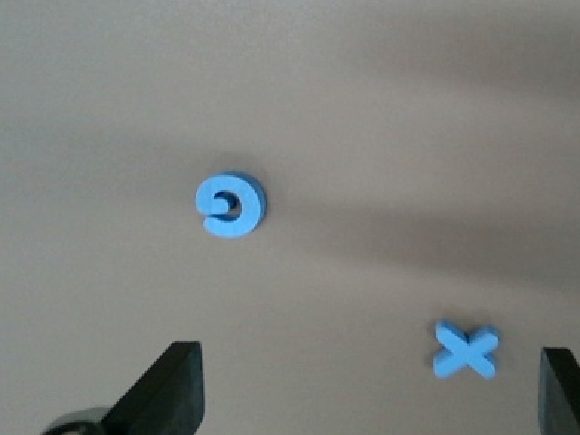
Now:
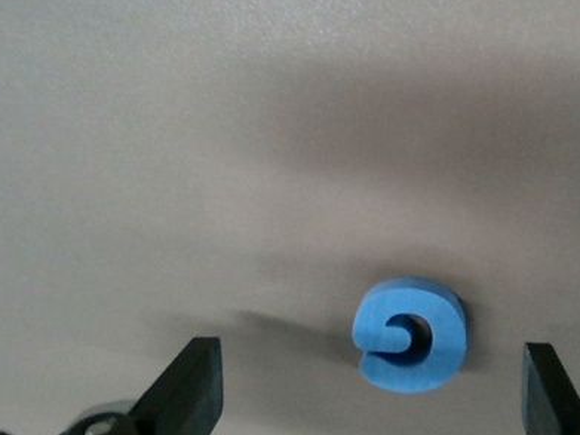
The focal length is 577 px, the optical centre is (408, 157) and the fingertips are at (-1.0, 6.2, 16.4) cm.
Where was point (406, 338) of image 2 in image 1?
[226, 206]
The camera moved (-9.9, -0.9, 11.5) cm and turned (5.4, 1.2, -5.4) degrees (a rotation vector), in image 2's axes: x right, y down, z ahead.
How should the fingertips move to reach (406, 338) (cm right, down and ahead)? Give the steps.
In image 1: (226, 206)
Lens distortion: small
Corrected for the turn = (226, 206) rotated by (-5.4, -1.2, 5.4) degrees = (204, 243)
Parallax in x = 204 − 406 = -202 px
Pixels from centre = 204 − 408 = -204 px
Depth = (focal length × move right − pixels from centre × move ahead) / parallax = (577 × (-9.9) − (-204) × 11.5) / (-202) = (-5712.3 − (-2346)) / (-202) = -3366.3 / (-202) = 16.7 cm
Right of the camera = (x − centre x) × depth / focal length = (406 − 408) × 16.7 / 577 = -0.1 cm
Down from the camera = (y − centre y) × depth / focal length = (338 − 157) × 16.7 / 577 = 5.2 cm
Offset = (right, down, depth) − fingertips = (-0.1, 5.2, 16.7) − (-1.0, 6.2, 16.4) = (0.9, -1.0, 0.3) cm
Would closing now pinch that exact spot? yes
